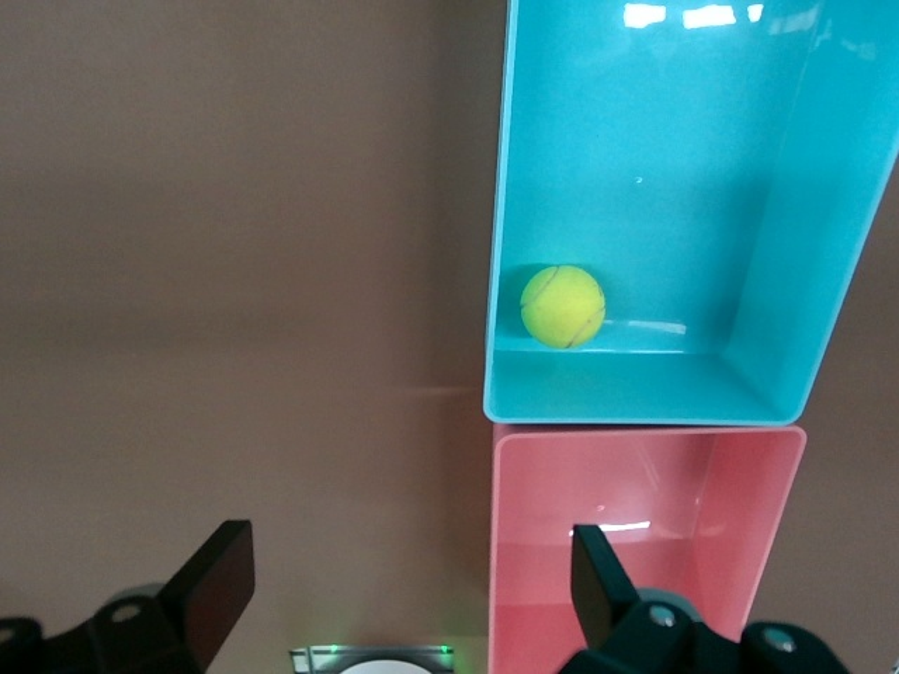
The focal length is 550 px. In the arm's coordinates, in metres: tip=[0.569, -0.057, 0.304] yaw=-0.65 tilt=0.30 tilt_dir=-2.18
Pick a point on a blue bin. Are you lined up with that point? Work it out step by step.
Blue bin: pixel (794, 211)
Where the gripper would land: (430, 261)
Error right in the image ~ 0.273 m
Error up in the image ~ 0.046 m
Image right, in the arm's axes = (cos(yaw), sin(yaw)) = (cos(-0.65), sin(-0.65)) = (0.796, -0.605)
Image up, in the arm's axes = (-sin(yaw), cos(yaw)) = (0.605, 0.796)
Move = error right * image right + error up * image up = 0.273 * (0.796, -0.605) + 0.046 * (0.605, 0.796) = (0.245, -0.129) m
New position = tip + move = (0.569, -0.057) + (0.245, -0.129) = (0.814, -0.186) m
Distance to move = sqrt(0.245**2 + (-0.129)**2) = 0.277 m
Lined up (within 0.02 m)? 0.277 >= 0.02, so no
